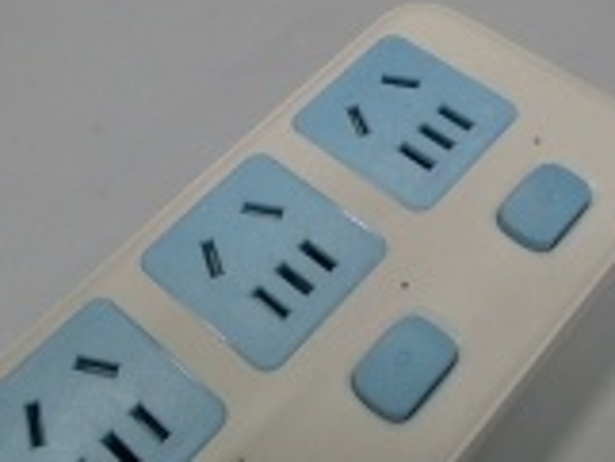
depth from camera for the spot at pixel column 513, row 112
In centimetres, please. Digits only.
16.8
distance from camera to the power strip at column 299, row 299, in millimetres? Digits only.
148
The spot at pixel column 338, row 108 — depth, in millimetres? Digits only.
170
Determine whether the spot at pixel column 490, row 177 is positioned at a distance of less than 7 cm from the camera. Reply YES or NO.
NO.
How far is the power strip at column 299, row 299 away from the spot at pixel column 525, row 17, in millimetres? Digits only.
117
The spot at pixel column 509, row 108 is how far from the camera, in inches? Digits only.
6.6
